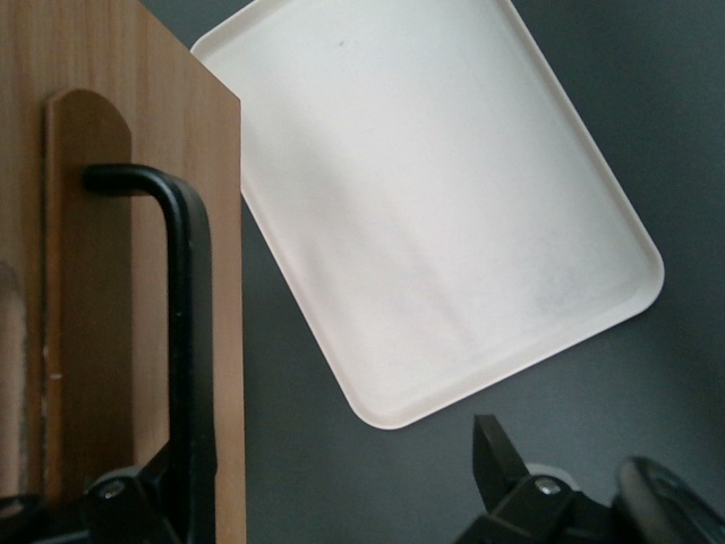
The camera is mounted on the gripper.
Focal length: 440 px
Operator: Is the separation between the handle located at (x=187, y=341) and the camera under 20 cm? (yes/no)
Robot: Yes.
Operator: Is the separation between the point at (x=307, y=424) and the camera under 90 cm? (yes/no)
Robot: Yes.
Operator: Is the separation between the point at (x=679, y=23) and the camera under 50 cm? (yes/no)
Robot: Yes.
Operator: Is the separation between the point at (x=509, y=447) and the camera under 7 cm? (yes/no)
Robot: No.
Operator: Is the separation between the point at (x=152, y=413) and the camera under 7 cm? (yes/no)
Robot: No.
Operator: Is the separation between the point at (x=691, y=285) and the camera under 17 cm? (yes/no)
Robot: No.
